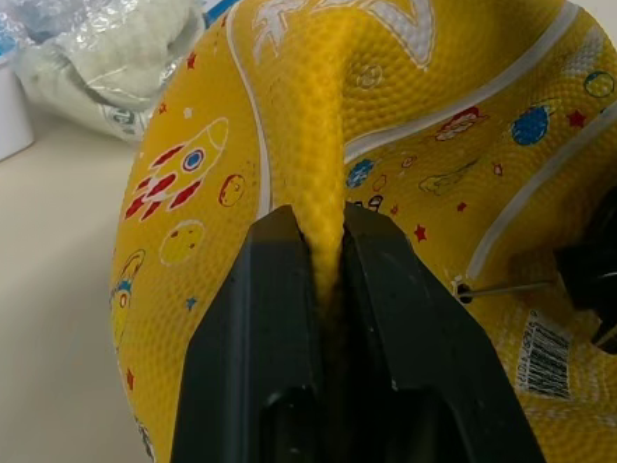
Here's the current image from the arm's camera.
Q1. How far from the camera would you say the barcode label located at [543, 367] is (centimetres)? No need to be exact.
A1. 15 cm.

